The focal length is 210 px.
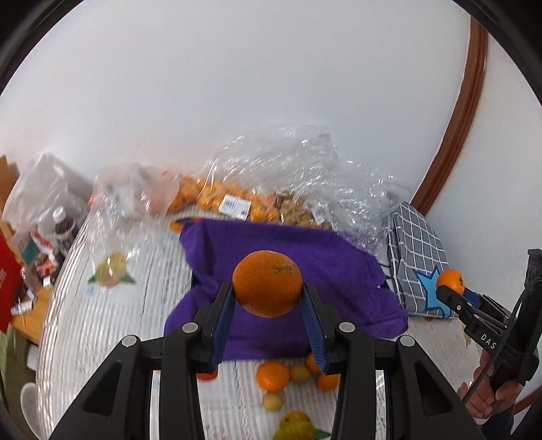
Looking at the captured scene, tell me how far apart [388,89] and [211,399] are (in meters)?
0.694

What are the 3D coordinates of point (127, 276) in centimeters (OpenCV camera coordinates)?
(-21.3, 6.3, 26.1)

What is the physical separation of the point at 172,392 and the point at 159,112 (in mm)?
475

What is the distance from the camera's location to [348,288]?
34.3 cm

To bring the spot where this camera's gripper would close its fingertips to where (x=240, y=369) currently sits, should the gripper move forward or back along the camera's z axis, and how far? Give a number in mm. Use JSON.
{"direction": "forward", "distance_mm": 87}

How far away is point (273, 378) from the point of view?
19.4 cm

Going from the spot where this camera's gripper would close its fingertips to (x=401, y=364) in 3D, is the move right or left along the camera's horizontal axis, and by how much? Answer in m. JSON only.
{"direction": "right", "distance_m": 0.048}

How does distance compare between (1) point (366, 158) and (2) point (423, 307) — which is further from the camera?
(1) point (366, 158)

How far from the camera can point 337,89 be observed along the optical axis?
366 mm

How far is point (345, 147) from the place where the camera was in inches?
18.72

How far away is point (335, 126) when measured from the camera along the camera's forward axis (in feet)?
1.426

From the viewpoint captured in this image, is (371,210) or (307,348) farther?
(371,210)

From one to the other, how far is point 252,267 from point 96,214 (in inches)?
12.03

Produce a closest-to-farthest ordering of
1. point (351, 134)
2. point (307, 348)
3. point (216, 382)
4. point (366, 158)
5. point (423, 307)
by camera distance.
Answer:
point (216, 382)
point (307, 348)
point (423, 307)
point (351, 134)
point (366, 158)

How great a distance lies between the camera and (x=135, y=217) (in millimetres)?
297

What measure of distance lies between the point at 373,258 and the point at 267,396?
0.313 metres

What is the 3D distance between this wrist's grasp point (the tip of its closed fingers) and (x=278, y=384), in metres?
0.149

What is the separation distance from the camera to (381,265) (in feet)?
1.387

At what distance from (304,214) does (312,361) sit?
283 millimetres

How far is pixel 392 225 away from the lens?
0.452 m

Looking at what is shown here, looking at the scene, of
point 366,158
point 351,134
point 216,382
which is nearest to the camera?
point 216,382

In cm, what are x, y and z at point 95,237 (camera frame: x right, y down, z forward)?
(-28.0, 0.4, 25.4)

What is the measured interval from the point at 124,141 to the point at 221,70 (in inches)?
10.55

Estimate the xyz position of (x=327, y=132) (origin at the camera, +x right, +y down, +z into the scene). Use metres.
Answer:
(0.142, -0.245, 0.443)

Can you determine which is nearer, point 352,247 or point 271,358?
point 271,358

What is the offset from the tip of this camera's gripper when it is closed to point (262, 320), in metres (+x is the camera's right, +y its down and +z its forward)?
(-0.007, 0.083, 0.140)

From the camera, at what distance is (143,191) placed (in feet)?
1.012
